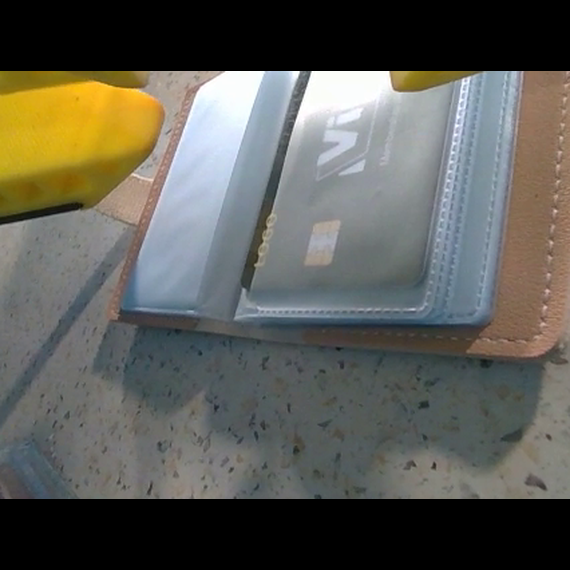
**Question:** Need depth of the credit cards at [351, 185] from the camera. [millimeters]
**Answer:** about 120 mm

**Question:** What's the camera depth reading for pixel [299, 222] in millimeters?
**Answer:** about 129 mm

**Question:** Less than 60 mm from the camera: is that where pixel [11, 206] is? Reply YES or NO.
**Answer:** NO

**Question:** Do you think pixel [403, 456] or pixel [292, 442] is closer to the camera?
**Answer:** pixel [403, 456]

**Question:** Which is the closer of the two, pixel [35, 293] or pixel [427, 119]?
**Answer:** pixel [427, 119]

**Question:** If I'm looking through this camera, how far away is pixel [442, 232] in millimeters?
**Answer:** about 98 mm

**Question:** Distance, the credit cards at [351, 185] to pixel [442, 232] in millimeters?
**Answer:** about 29 mm

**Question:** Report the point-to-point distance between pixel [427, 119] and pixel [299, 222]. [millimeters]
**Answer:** about 38 mm

